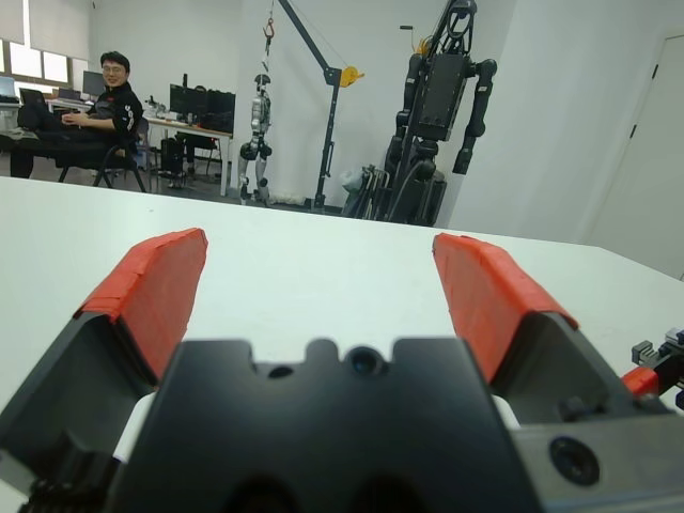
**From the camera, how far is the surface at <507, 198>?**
Approx. 3.12 m

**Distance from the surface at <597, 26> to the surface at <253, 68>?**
Approx. 3.01 m

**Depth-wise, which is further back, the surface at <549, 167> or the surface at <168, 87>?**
The surface at <168, 87>

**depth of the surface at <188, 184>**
Approx. 3.72 m

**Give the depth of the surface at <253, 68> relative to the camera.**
Approx. 3.09 m

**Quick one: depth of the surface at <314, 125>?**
Approx. 3.31 m

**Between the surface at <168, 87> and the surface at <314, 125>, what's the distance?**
Approx. 1.75 m

